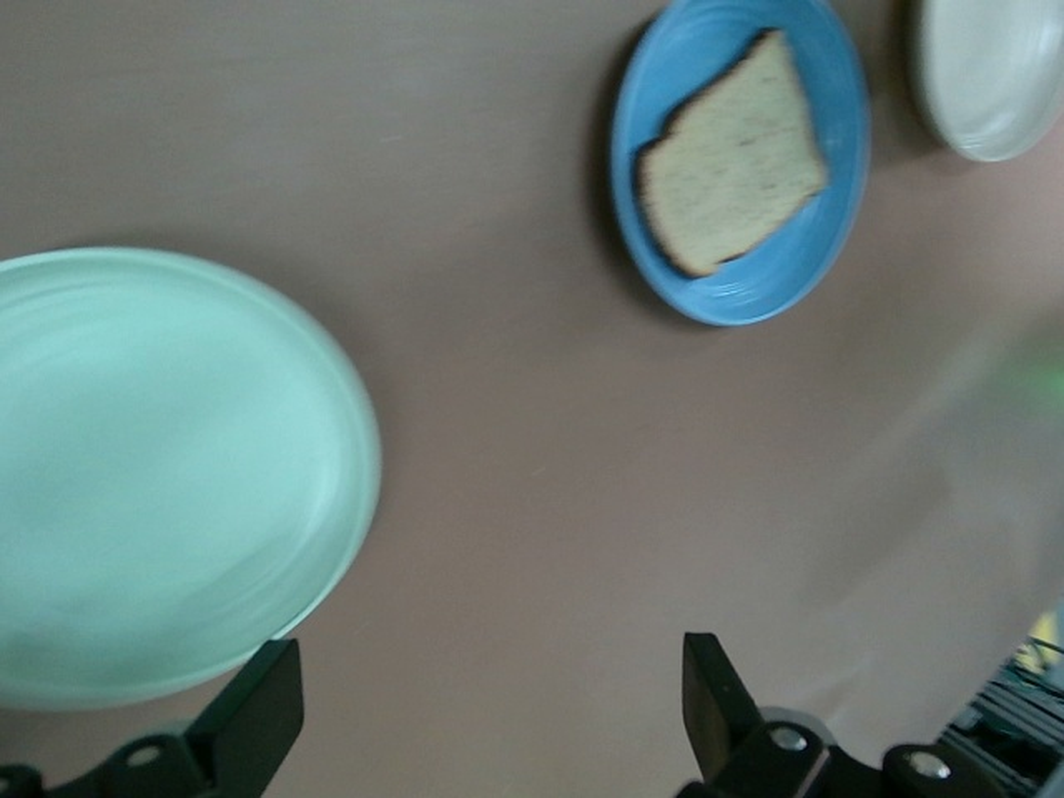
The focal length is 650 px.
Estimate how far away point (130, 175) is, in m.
0.26
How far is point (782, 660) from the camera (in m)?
0.57
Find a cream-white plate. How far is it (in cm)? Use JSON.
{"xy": [998, 75], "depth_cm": 50.0}
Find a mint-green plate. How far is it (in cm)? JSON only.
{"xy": [152, 482], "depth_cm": 29.0}
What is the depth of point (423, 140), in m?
0.32
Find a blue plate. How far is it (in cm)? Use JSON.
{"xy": [782, 275], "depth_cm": 43.1}
